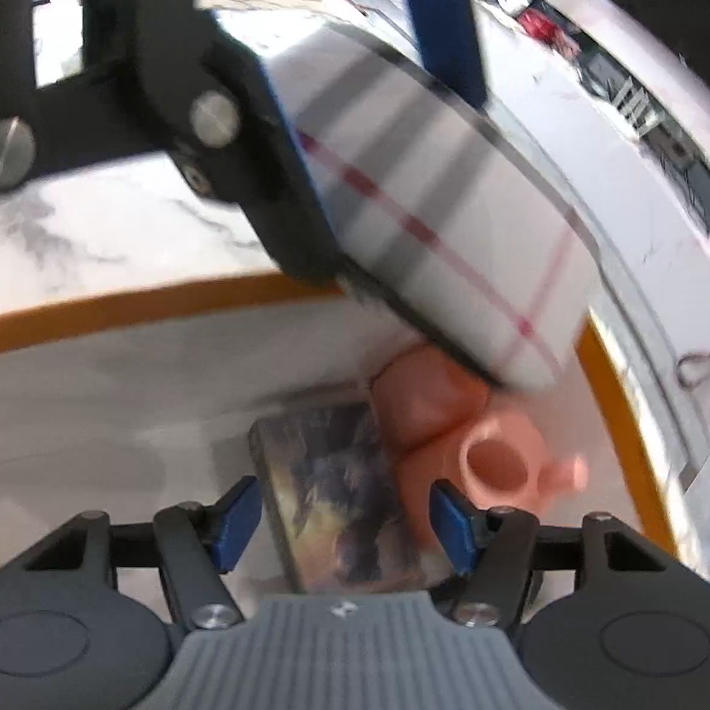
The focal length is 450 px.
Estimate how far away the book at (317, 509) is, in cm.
20.3
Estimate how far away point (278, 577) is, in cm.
18.2
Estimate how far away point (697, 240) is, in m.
1.066
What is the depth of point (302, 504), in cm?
18.1
